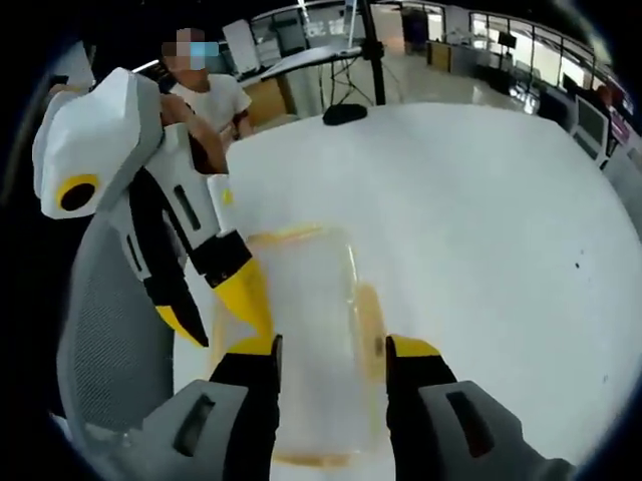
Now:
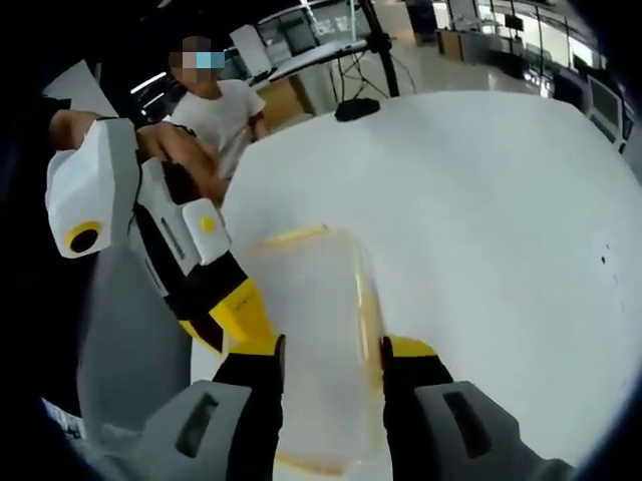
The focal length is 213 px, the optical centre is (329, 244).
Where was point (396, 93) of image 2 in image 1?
[382, 102]
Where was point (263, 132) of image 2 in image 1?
[247, 130]
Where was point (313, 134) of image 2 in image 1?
[301, 135]
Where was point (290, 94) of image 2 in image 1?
[275, 95]
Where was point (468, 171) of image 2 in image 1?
[451, 179]
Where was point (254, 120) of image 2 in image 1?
[238, 118]
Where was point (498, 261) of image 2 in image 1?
[478, 260]
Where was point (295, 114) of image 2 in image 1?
[278, 115]
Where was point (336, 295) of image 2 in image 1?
[326, 289]
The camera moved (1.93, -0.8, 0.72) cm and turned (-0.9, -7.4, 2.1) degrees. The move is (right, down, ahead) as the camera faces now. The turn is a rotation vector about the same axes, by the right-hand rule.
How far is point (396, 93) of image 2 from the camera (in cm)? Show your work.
In image 1: (382, 102)
Lens distortion: too large to triangulate
Depth by eye ≈ 58.3 cm
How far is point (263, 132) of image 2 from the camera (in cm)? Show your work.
In image 1: (247, 130)
Lens distortion: too large to triangulate
Depth by eye ≈ 86.2 cm
